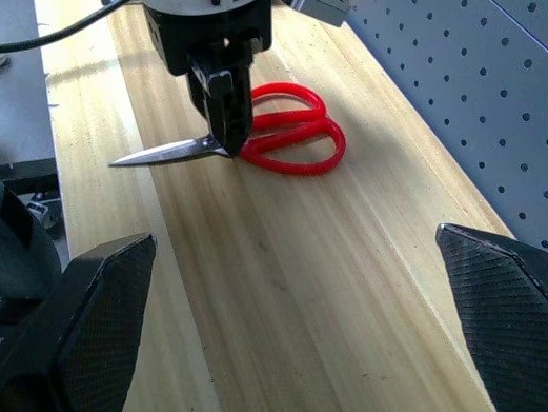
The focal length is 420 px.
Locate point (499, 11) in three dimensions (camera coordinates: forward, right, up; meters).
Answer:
(0.289, 0.154, 0.133)

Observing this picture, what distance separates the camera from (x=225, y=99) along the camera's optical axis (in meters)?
0.230

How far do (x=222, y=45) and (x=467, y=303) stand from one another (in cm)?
16.7

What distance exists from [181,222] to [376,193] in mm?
141

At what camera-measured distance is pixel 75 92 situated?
297mm

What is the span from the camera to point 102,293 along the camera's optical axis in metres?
0.069

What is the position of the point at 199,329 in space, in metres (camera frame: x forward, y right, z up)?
(0.213, -0.039, -0.064)

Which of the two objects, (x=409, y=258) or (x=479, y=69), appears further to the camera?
(x=479, y=69)

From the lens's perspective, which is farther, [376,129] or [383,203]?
[376,129]

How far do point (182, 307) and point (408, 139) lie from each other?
0.233 meters

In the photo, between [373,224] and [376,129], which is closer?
[373,224]

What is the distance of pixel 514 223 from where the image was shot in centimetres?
31.5

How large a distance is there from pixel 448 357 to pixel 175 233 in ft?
0.569

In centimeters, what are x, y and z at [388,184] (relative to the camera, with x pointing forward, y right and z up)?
(31.0, 8.5, 1.6)

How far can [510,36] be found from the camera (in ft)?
0.941

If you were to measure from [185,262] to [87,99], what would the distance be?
0.494 feet

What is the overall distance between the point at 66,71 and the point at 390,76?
283mm

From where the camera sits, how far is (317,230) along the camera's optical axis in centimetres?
26.9

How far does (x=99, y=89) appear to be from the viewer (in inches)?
11.95

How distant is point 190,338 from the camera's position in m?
0.209

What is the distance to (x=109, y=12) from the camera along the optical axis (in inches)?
13.29

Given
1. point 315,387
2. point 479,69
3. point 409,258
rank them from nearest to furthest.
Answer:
point 315,387, point 409,258, point 479,69

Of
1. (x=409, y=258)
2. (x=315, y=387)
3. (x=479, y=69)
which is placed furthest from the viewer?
(x=479, y=69)
